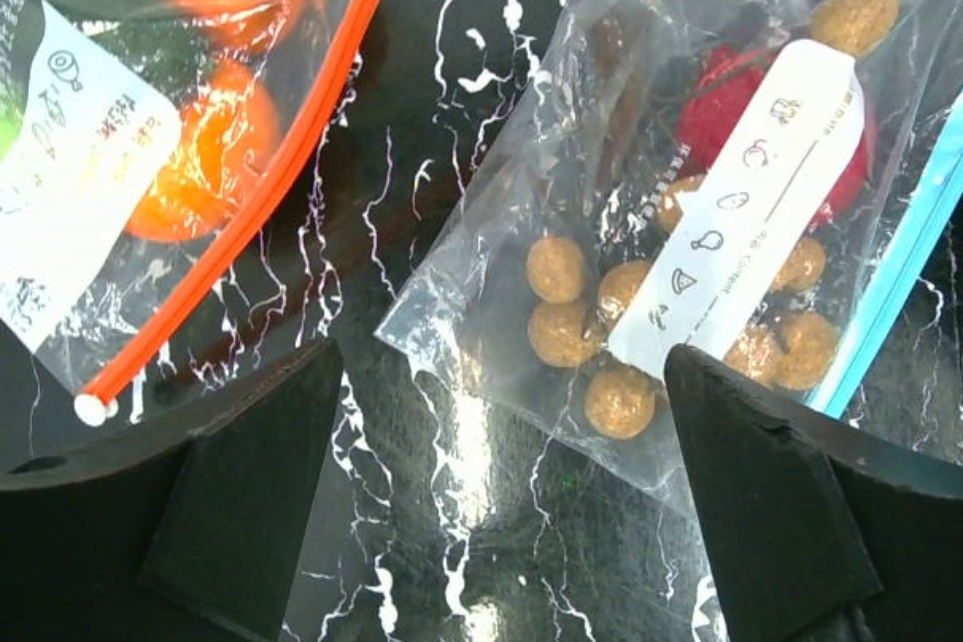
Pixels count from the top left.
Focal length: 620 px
1. Figure out whether the teal-blue zip strip seen at x=944, y=183 lies left or right of the hand.
right
2. left/right distance from the fingertips to the bag seen at x=620, y=213
right: 48 millimeters
3. Give the along-axis distance from the fingertip plane to the teal-blue zip strip seen at x=944, y=183.
77 millimeters
4. How far must I push the gripper forward so the fingertips line up with the bag seen at x=620, y=213?
113 millimeters
